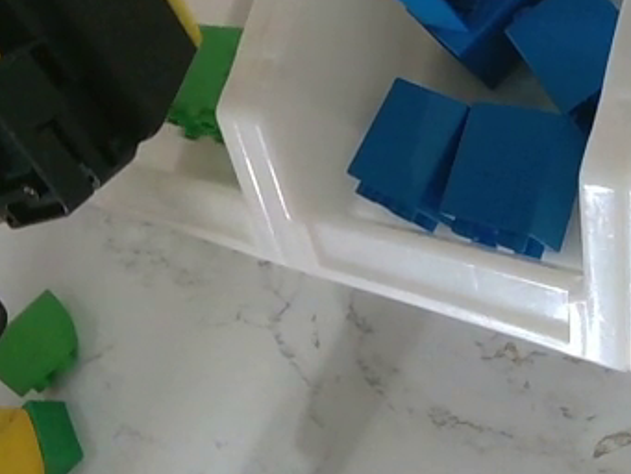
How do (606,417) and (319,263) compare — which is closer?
(606,417)

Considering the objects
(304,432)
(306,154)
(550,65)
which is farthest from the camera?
(304,432)

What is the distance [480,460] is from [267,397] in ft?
0.302

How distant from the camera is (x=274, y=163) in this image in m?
0.231

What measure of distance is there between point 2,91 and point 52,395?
0.726ft

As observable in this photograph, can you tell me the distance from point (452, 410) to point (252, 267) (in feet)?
0.357

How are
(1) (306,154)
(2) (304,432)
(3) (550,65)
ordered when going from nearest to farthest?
(3) (550,65), (1) (306,154), (2) (304,432)

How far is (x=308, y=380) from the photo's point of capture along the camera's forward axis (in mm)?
288

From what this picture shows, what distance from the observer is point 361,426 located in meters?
0.270

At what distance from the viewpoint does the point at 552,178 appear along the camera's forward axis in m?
0.216

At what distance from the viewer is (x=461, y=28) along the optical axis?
0.236 m

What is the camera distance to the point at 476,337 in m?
0.251

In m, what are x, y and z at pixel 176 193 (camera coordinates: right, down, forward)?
(-0.053, -0.017, 0.287)

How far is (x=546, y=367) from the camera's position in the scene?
23.4 centimetres

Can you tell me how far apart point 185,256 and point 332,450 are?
11.6 cm

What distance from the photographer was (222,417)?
308mm

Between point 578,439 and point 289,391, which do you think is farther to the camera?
point 289,391

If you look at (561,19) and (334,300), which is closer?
(561,19)

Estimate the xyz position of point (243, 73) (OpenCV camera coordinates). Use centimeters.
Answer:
(-2.3, -5.2, 23.0)

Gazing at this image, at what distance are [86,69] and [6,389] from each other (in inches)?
9.51

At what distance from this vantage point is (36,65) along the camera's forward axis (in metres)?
0.193

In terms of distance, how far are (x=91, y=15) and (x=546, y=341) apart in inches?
6.15

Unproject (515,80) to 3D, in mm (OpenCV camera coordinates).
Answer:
(73, -57, 258)
